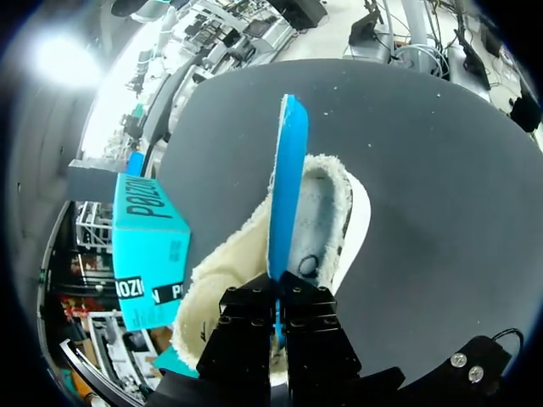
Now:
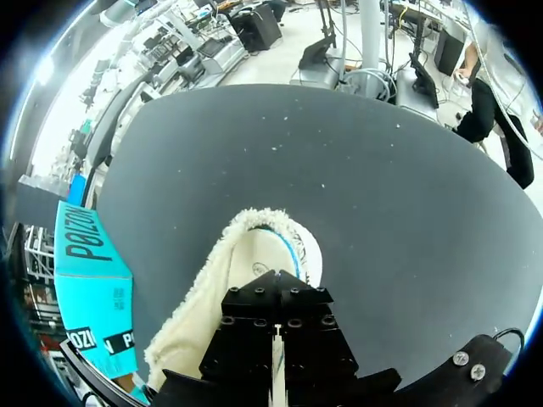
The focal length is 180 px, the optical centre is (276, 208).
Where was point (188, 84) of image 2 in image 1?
[240, 63]
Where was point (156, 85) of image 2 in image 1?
[207, 66]
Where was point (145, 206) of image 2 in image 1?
[207, 170]
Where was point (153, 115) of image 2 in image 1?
[209, 92]
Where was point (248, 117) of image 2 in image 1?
[301, 88]
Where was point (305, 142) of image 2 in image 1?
[354, 109]
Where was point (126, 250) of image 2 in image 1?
[186, 211]
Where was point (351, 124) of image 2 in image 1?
[396, 93]
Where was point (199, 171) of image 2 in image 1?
[259, 137]
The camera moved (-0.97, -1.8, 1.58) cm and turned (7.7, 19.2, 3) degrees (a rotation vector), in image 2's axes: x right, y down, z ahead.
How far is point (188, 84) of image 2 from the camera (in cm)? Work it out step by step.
In image 1: (240, 63)
Lens distortion: too large to triangulate
Depth ~ 151.5 cm
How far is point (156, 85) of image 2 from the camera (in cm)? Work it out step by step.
In image 1: (207, 66)
Lens distortion: too large to triangulate
Depth ~ 192.2 cm
